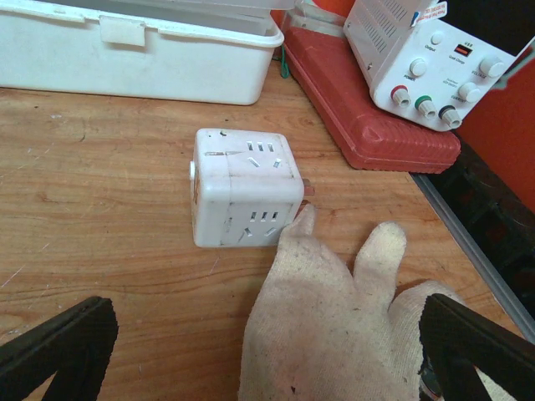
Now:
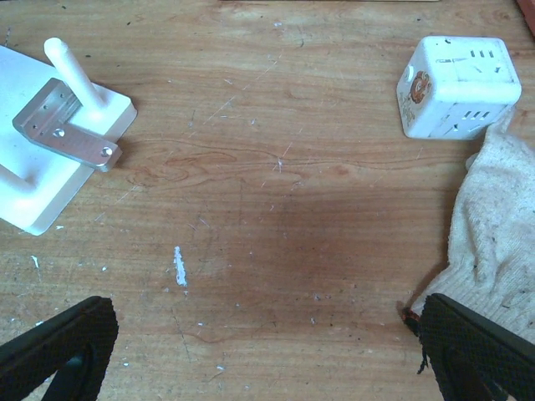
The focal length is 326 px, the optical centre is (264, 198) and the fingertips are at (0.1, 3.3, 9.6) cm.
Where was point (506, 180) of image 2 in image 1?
[304, 297]
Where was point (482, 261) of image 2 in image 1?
out of view
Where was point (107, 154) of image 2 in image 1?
out of view
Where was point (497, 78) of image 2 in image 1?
[275, 174]
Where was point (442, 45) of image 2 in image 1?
[216, 137]
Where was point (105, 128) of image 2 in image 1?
out of view
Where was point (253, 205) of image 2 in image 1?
out of view
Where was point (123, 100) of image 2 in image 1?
out of view
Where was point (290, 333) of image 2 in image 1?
out of view
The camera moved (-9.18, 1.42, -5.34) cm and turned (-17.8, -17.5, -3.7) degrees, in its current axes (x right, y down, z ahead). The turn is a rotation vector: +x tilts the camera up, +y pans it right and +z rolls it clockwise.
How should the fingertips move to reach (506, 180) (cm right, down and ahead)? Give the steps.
Match in image 1: (304, 297)
Lens distortion: small
Corrected for the turn = (304, 297) rotated by (17.8, 17.5, 3.7) degrees = (405, 202)
Disparity in x = 405 - 506 = -101 px
Pixels from centre = 405 - 264 = 141 px
Depth = (focal length * move right - pixels from centre * move ahead) / disparity = (326 * (-9.18) - 141 * (-5.34)) / (-101) = (-2992.68 - (-752.94)) / (-101) = -2239.74 / (-101) = 22.2 cm
Right of the camera ~ 16.7 cm
Down from the camera ~ -1.2 cm
Offset = (right, down, depth) - fingertips = (16.7, -1.2, 22.2) - (0.1, 3.3, 9.6) = (16.6, -4.5, 12.6) cm
Between the fingers? no
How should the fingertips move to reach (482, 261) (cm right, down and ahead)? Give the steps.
Match in image 1: out of view, so can't triangulate
Estimated depth ~ 20.1 cm
Right of the camera ~ 13.6 cm
Down from the camera ~ 4.0 cm
Offset = (right, down, depth) - fingertips = (13.6, 4.0, 20.1) - (0.1, 3.3, 9.6) = (13.5, 0.7, 10.5) cm
Between the fingers? no
